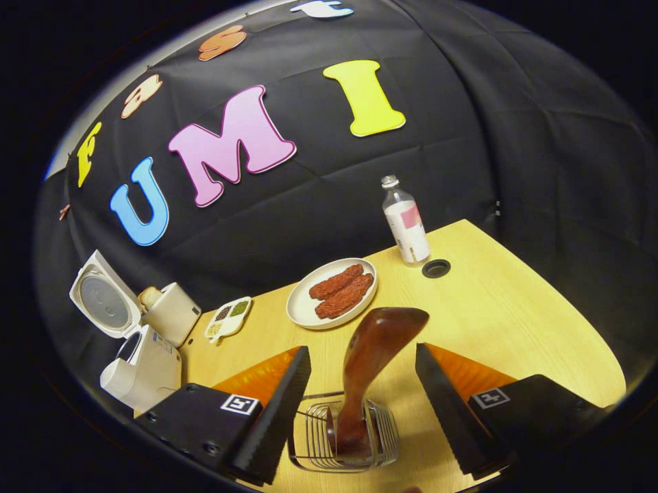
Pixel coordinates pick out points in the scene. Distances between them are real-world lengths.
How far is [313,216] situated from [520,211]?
653mm

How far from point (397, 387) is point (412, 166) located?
0.581m

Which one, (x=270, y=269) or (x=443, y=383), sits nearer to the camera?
(x=443, y=383)

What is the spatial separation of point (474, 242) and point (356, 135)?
1.365 ft

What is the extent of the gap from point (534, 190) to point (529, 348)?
557 mm

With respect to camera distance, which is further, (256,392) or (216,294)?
(216,294)

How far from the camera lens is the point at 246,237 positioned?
620mm

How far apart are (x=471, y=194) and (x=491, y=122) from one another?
0.965 ft

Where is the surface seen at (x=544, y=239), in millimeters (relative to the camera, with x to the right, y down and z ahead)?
(652, -32, 424)

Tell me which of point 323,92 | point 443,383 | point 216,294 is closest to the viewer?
point 443,383

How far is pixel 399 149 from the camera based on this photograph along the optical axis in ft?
1.705

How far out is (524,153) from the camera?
1.230 ft

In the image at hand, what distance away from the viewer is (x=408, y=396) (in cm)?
17.6

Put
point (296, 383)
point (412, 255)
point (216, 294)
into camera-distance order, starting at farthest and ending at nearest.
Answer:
point (216, 294), point (412, 255), point (296, 383)

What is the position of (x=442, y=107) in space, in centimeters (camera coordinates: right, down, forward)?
(31.2, -47.5, 45.7)

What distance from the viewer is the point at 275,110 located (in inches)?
18.51

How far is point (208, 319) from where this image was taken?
0.610 m

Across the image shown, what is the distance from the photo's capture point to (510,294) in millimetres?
219

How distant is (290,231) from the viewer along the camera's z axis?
0.615 m

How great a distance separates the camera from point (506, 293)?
0.225 metres

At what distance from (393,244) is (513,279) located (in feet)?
1.354

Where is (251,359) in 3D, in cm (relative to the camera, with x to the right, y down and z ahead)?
(-15.8, 24.4, 35.3)
